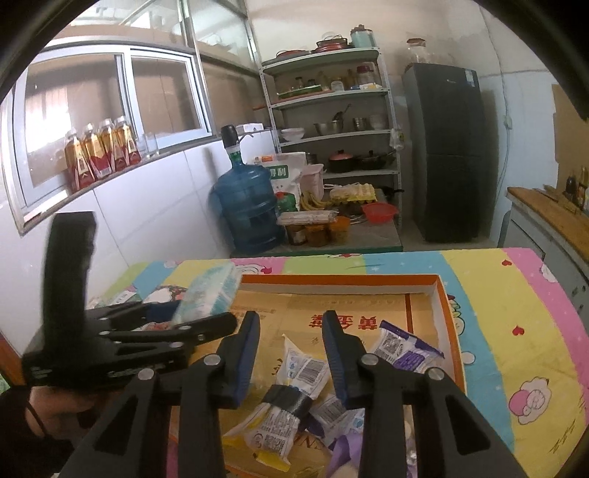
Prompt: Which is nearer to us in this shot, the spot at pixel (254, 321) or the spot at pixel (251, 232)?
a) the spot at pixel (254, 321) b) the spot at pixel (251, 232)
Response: a) the spot at pixel (254, 321)

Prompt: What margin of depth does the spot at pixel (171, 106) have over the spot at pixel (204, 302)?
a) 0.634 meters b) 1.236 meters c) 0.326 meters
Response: a) 0.634 meters

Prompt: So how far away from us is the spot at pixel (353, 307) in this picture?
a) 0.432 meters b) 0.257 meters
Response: b) 0.257 meters

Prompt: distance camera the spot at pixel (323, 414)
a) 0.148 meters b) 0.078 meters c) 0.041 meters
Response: a) 0.148 meters

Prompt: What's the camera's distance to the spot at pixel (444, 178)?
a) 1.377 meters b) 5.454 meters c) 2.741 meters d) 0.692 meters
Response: a) 1.377 meters

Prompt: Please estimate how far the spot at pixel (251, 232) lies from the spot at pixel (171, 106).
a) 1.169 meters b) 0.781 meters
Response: b) 0.781 meters

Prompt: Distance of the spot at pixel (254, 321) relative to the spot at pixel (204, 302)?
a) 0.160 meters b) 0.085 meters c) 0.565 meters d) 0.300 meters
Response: b) 0.085 meters

